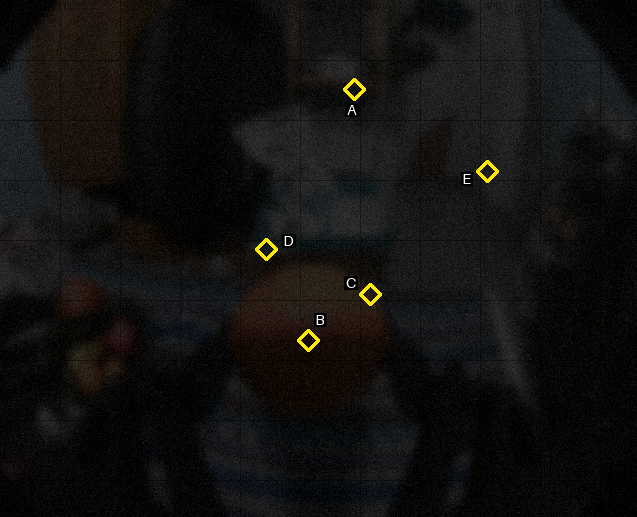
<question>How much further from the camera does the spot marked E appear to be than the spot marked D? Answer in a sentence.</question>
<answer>That's about 78.0 cm.</answer>
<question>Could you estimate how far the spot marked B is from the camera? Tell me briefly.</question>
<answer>Roughly 8.3 cm.</answer>
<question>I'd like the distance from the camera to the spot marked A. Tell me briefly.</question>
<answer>Around 84.2 cm.</answer>
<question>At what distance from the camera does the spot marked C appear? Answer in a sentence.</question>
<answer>It's roughly 10.0 cm from the lens.</answer>
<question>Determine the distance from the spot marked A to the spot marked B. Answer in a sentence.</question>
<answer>That's roughly 107.0 cm.</answer>
